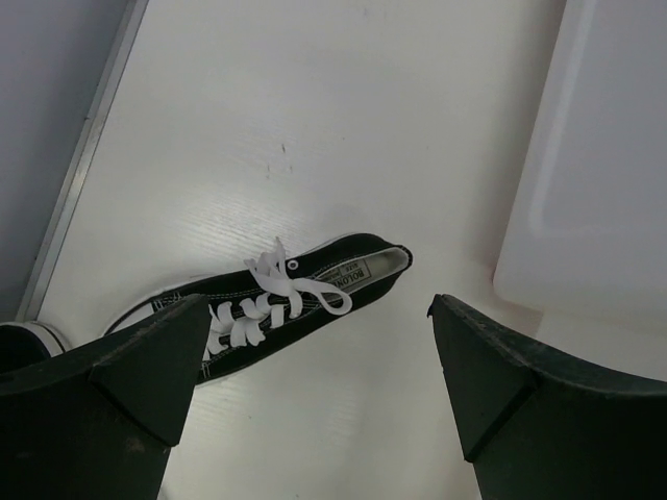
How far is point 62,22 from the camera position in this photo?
1.010 feet

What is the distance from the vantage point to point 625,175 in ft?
0.734

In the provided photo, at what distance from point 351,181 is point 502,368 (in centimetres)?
30.9

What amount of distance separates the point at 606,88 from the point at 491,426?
0.269 metres

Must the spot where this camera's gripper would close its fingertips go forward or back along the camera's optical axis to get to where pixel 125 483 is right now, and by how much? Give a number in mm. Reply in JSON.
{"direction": "back", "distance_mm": 59}

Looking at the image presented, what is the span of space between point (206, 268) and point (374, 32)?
0.271 metres

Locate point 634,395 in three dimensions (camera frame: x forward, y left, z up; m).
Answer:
(0.048, -0.035, -0.017)

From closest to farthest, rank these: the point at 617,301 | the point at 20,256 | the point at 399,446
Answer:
1. the point at 617,301
2. the point at 20,256
3. the point at 399,446

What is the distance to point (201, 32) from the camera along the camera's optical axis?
0.359m

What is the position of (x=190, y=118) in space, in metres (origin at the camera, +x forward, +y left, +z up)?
(0.356, 0.129, 0.121)

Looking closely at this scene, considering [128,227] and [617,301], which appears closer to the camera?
[617,301]

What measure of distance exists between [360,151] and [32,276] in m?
0.301

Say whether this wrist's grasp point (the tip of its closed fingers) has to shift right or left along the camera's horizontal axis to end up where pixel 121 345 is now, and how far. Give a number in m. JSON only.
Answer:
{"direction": "left", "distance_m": 0.044}

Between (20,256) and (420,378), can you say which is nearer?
(20,256)

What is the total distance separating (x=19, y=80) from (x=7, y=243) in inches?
4.77

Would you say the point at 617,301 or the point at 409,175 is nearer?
the point at 617,301

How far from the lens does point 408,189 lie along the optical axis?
38.9 centimetres

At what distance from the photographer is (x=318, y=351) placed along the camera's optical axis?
373mm

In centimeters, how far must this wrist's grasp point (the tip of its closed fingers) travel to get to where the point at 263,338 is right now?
15.7

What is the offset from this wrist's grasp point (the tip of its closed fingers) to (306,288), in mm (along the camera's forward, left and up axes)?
(139, 15, -6)

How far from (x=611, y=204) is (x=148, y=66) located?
1.205 feet

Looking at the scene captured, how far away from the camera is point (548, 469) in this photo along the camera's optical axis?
0.234 ft

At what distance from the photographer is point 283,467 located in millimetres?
367

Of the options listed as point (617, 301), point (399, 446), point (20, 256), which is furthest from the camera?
point (399, 446)

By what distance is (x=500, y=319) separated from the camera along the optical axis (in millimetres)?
404

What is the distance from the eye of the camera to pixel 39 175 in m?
0.322

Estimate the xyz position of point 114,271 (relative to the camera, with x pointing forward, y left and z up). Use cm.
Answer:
(34.4, 18.9, -1.3)
